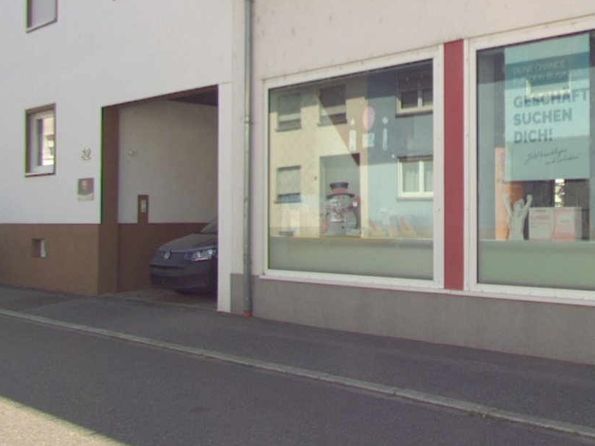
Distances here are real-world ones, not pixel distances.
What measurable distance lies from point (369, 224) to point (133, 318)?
4140 mm

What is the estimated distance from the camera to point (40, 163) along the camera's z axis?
54.9 feet

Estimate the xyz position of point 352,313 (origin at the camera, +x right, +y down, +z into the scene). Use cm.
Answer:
(69, 108, 901)

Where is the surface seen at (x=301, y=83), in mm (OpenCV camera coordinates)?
(73, -1837, 9927)

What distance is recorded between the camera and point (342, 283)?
930cm

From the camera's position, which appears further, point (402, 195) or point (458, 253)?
point (402, 195)

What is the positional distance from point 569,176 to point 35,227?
12.2 meters

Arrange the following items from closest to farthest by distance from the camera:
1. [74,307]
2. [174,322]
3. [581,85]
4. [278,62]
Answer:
[581,85] → [278,62] → [174,322] → [74,307]

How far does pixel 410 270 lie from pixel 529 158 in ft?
6.66

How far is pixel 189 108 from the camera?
50.3ft

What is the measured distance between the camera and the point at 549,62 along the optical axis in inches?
276

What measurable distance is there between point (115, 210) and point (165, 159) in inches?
57.1

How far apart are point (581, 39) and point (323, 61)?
3664 millimetres

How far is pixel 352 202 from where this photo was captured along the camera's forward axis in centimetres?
992

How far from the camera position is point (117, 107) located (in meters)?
13.7

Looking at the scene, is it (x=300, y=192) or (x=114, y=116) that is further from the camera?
(x=114, y=116)

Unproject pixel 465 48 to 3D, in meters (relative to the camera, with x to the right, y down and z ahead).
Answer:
(1.83, -1.86, 7.74)

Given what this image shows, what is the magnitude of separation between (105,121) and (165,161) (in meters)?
1.42

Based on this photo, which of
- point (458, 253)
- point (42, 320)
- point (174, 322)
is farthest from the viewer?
point (42, 320)

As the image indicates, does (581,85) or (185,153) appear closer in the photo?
(581,85)

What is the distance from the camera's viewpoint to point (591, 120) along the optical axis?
6.72 m

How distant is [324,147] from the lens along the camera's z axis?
34.4 feet

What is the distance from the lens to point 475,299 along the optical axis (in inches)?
299
